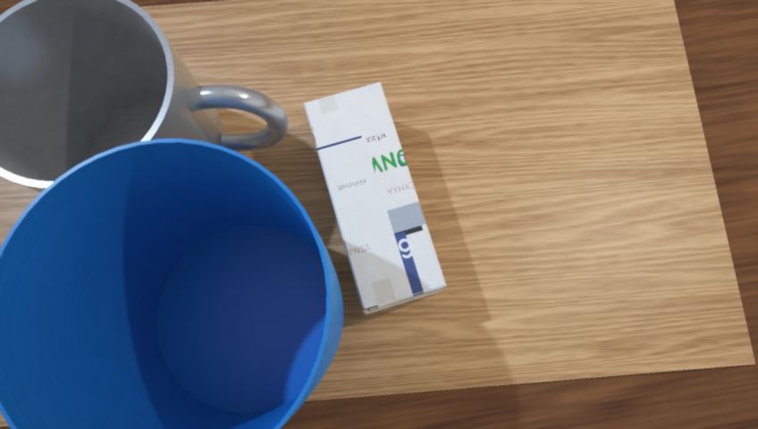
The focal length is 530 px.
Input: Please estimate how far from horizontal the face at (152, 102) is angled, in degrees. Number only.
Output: 0
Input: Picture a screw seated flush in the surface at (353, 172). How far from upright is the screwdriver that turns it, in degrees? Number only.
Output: 0
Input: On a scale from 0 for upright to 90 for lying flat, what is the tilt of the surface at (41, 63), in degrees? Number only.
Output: 1
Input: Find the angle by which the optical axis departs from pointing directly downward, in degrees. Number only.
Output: 13
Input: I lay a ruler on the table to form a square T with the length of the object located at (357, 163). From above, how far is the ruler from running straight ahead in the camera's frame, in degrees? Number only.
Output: 73
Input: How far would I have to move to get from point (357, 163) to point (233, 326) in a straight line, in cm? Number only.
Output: 10.6
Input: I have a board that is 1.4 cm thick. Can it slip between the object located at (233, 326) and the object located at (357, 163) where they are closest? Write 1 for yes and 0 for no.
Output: 0
